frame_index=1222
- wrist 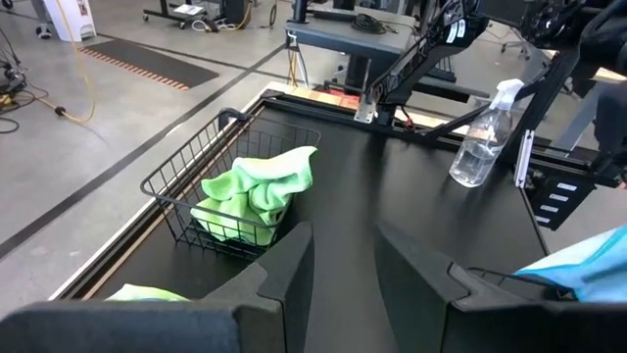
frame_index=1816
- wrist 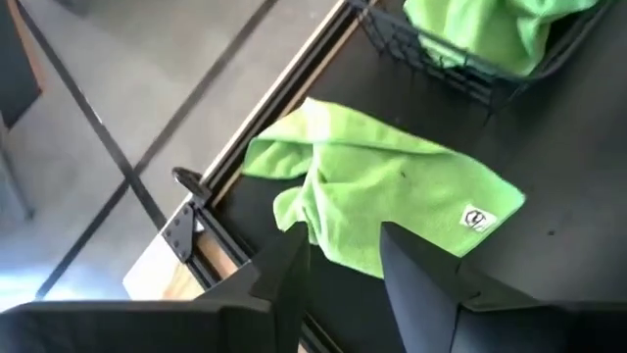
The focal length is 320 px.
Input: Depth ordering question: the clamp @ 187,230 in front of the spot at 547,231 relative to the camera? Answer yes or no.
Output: No.
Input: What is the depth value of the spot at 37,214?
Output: I'd say 2.088 m.
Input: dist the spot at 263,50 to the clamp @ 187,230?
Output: ~1.408 m
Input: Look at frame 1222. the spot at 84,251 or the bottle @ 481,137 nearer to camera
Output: The bottle @ 481,137, by the look of it.
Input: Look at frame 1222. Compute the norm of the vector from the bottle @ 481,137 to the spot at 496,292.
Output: Roughly 0.742 m.
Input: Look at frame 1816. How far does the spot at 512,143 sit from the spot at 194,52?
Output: Around 1.875 m, point to point.
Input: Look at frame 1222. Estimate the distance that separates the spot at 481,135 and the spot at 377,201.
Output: Roughly 0.280 m in a straight line.
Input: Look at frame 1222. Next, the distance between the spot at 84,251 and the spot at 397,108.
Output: Around 1.541 m.
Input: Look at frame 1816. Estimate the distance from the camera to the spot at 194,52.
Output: Roughly 1.815 m from the viewpoint.
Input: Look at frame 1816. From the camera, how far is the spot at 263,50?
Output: Approximately 1.627 m.
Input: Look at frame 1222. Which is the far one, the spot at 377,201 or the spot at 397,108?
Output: The spot at 397,108, by depth.
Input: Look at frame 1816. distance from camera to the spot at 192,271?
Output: It's 0.417 m away.
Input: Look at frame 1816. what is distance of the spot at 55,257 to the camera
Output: Looks like 1.938 m.
